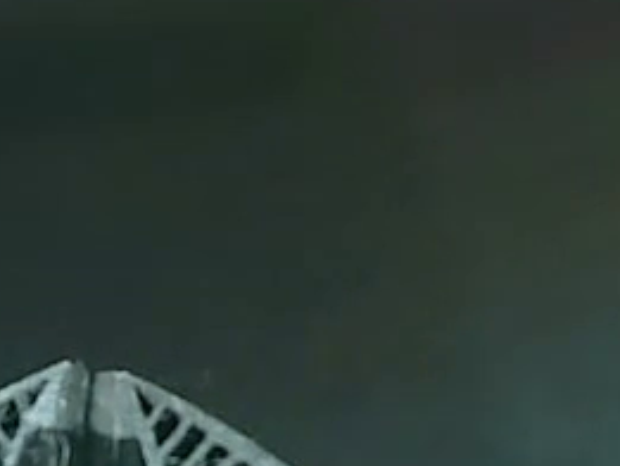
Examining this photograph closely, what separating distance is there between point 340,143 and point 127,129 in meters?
0.066

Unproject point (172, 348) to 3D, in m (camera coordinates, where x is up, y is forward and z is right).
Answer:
(-0.031, 0.290, -0.037)

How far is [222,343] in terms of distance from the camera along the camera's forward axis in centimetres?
29.2

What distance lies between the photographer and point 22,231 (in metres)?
0.307

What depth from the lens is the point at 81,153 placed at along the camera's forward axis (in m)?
0.326

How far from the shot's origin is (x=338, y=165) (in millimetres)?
327

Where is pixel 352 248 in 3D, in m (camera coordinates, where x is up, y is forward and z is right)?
(-0.004, 0.310, 0.012)

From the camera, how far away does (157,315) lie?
0.971 ft

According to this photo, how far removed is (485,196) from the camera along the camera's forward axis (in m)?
0.321

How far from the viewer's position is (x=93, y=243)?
1.005ft

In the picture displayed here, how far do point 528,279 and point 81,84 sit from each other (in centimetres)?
15.0

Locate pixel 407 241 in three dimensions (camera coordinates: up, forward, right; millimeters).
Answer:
(-2, 312, 27)

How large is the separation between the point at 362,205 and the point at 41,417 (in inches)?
8.18

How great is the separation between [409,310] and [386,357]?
0.052 ft

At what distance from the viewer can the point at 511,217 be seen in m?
0.316

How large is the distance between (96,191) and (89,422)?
0.200 m

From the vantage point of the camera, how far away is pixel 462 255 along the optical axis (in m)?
0.309
